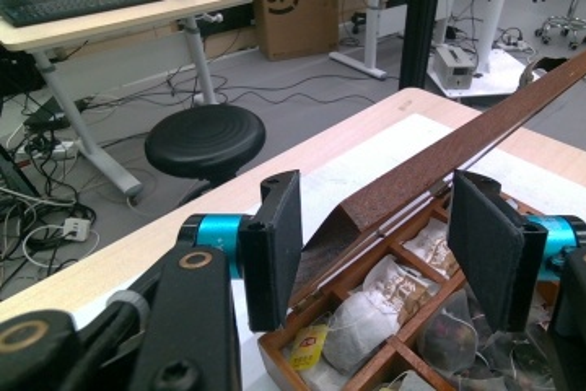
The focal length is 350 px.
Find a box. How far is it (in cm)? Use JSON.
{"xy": [295, 23], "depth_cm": 232.9}
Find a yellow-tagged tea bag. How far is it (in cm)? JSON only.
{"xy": [310, 338], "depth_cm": 24.0}
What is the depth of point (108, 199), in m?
1.40
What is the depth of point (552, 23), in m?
2.65
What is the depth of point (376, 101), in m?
2.03
